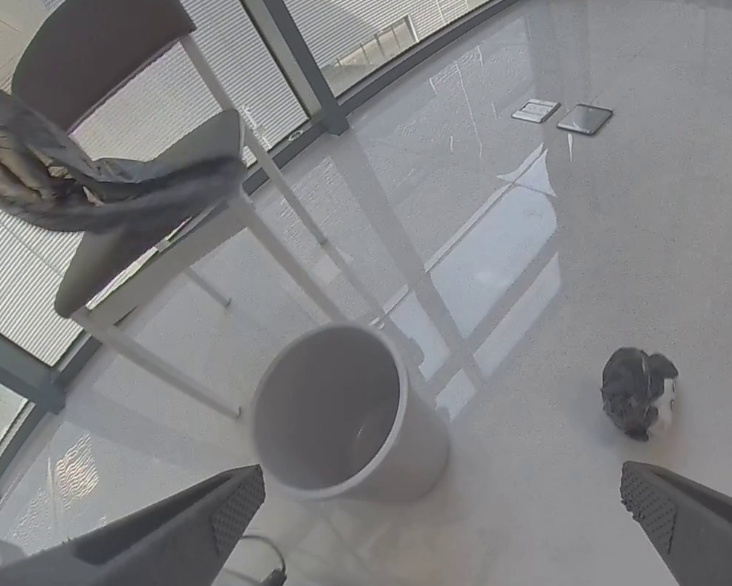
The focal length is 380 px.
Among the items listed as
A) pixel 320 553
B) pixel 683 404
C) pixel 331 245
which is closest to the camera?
pixel 683 404

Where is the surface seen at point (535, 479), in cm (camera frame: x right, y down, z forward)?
(24.1, 28.0, 49.8)

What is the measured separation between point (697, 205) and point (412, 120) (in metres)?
0.954

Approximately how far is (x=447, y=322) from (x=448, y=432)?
0.216m

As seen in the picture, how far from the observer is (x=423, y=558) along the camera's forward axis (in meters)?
0.506

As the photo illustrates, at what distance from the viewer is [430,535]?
1.714 ft

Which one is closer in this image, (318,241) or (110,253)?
(110,253)

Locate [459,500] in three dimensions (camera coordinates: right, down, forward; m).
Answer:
(0.133, 0.319, 0.532)

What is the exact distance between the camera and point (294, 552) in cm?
60.0

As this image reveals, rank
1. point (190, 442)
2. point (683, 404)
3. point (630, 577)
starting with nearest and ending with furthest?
1. point (630, 577)
2. point (683, 404)
3. point (190, 442)

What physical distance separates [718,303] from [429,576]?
25.54 inches

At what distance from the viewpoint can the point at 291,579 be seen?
570mm

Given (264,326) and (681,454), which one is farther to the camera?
(264,326)

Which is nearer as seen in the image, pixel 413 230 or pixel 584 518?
pixel 584 518

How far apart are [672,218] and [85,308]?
108.6 cm

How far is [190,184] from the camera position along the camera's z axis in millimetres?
508

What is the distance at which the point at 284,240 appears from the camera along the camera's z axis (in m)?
1.151

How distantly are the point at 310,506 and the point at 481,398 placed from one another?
359 mm

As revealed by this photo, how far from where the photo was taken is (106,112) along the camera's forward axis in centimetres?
111.0

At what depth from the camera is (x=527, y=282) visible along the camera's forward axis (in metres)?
0.694

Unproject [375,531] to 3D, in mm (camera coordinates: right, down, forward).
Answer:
(4, 382, 563)

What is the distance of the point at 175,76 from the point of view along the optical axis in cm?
117.6

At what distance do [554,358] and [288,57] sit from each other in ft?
4.211
